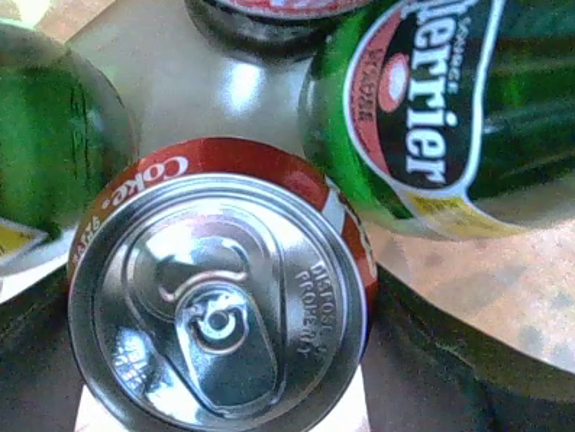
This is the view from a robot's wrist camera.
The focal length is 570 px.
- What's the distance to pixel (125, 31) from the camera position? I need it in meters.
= 0.203
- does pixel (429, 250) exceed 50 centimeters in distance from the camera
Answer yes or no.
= no
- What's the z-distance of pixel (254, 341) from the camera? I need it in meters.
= 0.091
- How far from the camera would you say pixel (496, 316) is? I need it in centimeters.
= 22.8
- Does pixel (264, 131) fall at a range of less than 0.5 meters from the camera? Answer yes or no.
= yes
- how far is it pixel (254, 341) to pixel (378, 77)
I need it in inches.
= 2.1
